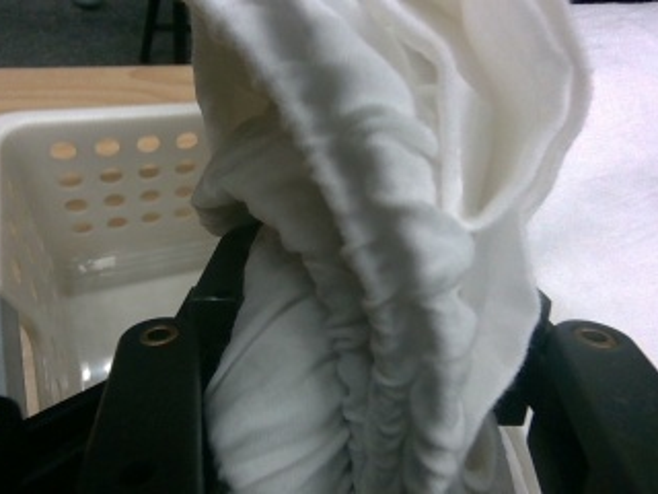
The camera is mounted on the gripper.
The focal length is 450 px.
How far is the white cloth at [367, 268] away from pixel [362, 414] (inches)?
1.0 in.
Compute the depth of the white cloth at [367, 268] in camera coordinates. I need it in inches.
2.6 in.
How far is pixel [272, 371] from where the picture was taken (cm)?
7.1 cm.
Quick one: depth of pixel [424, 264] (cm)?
6.2 cm.
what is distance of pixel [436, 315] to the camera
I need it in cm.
6.2 cm.
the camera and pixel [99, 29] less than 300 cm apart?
Yes.
